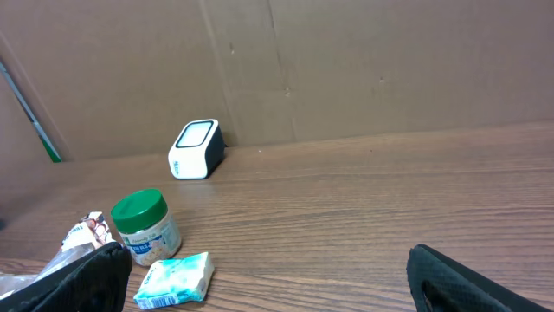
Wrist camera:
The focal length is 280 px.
Who is nearer to the camera, the white barcode scanner or the green-lidded jar? Format: JSON

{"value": "green-lidded jar"}

Looking at the white barcode scanner, how wide is it in centimetres? Format: JSON

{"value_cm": 11.1}

Distance of the small teal packet at column 176, row 282 relative to the white barcode scanner at column 196, row 152 in centimetres? Format: JSON

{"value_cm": 30.2}

How far is the small teal packet from me, looking through this camera in centimetres? Format: JSON

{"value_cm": 30.1}

